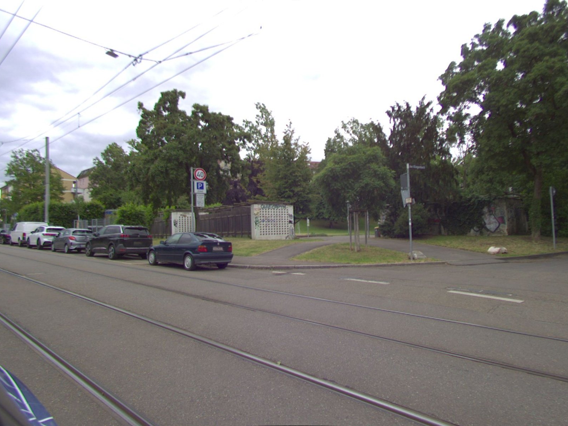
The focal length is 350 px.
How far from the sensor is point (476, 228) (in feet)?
74.3

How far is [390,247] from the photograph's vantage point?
19025 millimetres

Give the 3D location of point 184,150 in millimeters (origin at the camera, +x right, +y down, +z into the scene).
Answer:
(-5393, -3321, 19526)

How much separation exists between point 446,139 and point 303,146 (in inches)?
631

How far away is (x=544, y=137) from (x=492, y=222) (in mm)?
6612

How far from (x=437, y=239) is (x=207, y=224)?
1844 centimetres

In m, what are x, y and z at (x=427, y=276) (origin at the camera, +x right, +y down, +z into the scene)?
(4.51, 1.92, 10.94)

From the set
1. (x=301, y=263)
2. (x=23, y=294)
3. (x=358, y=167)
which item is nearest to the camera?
(x=23, y=294)

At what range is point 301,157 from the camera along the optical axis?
118 feet

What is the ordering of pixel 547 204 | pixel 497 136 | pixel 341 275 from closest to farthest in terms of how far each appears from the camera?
pixel 341 275 → pixel 497 136 → pixel 547 204

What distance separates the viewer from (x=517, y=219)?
22.4m

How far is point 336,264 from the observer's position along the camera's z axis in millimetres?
13761

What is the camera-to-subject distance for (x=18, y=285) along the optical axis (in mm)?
10415

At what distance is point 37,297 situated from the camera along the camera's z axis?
849 centimetres

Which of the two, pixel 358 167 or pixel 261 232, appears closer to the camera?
pixel 358 167

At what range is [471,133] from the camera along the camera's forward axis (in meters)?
19.7

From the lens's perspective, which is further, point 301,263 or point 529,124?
point 529,124

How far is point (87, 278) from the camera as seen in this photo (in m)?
11.5

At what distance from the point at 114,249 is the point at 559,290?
1712 centimetres

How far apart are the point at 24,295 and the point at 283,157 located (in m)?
27.3

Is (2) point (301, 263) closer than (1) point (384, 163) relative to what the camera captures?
Yes

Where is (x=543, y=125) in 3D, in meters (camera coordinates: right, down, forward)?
(12.73, -4.17, 16.86)

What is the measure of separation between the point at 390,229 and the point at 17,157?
51373 mm
